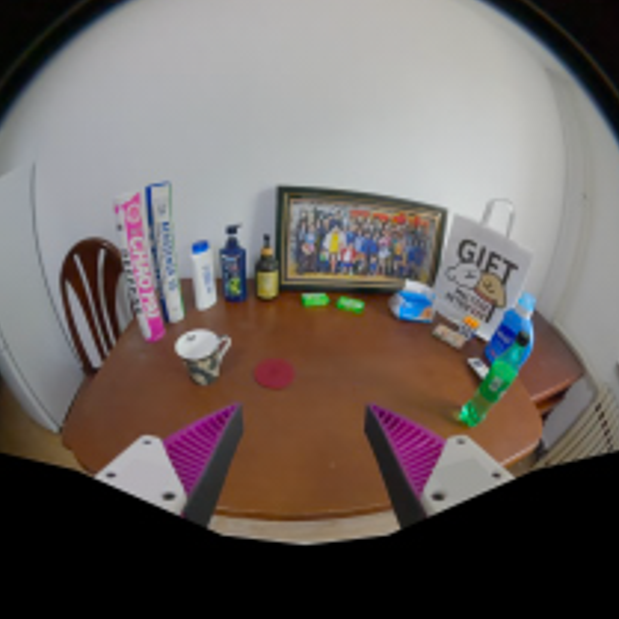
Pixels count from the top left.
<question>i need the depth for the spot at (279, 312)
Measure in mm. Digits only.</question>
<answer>783</answer>
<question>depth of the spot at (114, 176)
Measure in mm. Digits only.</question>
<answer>659</answer>
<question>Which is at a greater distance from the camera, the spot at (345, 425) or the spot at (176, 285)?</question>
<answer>spot at (176, 285)</answer>
